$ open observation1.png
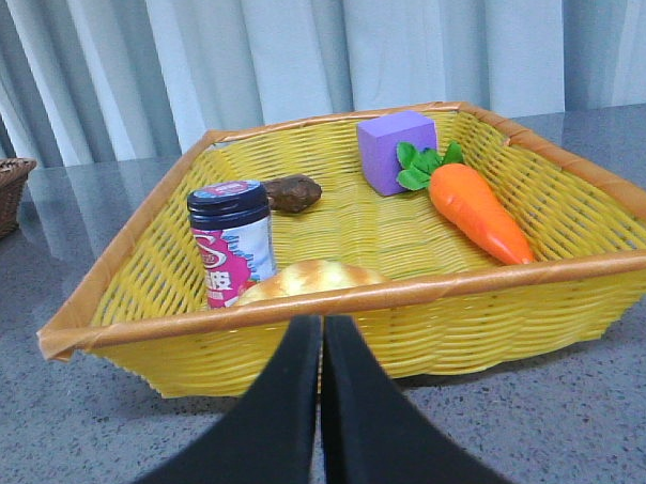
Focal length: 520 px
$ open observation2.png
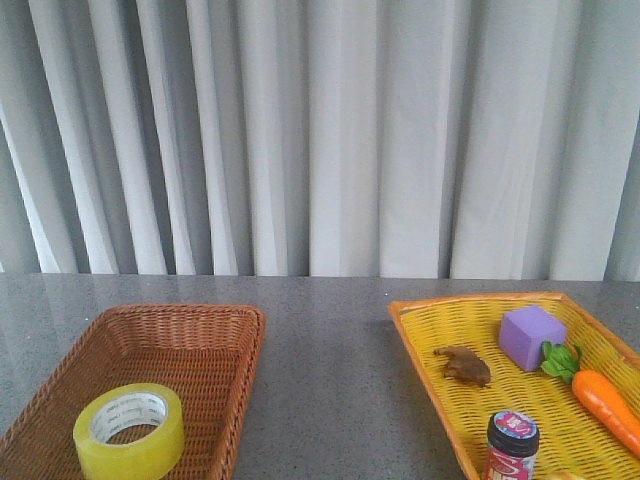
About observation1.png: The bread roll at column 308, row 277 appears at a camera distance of 10.9in.
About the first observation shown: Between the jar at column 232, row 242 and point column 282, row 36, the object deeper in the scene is point column 282, row 36.
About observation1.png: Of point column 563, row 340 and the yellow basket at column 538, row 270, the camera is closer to the yellow basket at column 538, row 270.
